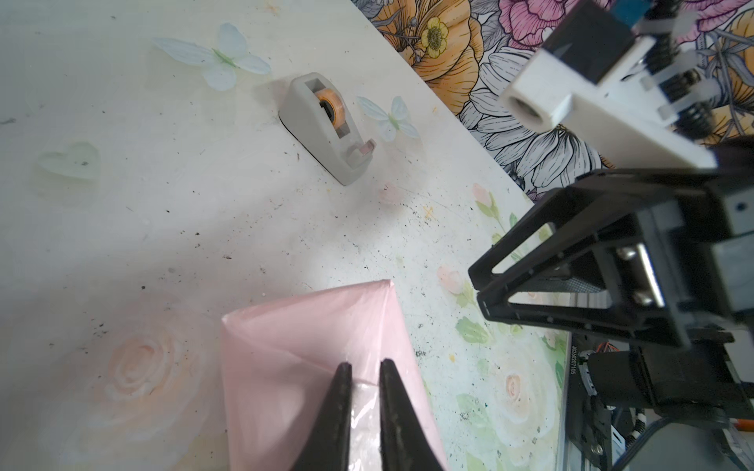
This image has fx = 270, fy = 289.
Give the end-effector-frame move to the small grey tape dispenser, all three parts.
Left: 5.3 centimeters, up: 5.8 centimeters, forward: 24.8 centimeters
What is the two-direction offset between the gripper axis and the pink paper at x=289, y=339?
Left: 2.9 centimeters, up: 0.6 centimeters
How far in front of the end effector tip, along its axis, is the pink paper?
About 1.1 centimeters
